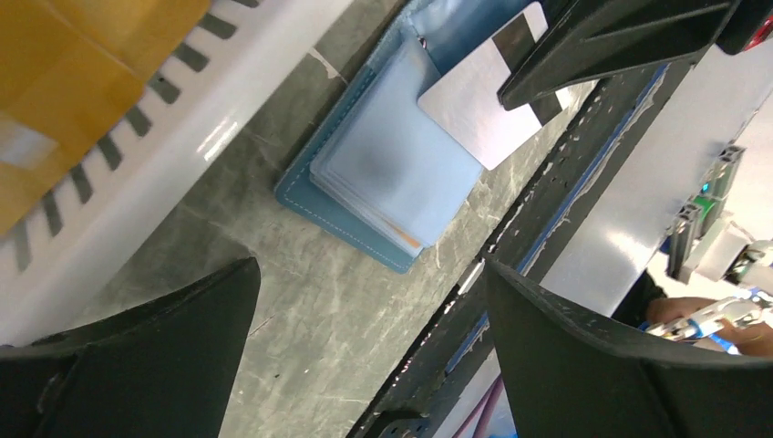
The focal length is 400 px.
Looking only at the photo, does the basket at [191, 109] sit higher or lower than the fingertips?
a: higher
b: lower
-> a
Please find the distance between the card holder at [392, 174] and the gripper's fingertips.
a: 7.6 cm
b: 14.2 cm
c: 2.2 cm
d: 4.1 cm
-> d
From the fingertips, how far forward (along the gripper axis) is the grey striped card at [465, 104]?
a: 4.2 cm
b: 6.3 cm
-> b
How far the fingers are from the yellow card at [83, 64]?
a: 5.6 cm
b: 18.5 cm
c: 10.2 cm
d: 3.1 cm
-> c
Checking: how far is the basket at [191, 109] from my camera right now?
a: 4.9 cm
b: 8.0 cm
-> b
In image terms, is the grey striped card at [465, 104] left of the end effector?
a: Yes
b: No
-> b
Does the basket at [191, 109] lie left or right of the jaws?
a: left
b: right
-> a
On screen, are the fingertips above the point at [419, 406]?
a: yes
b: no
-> a
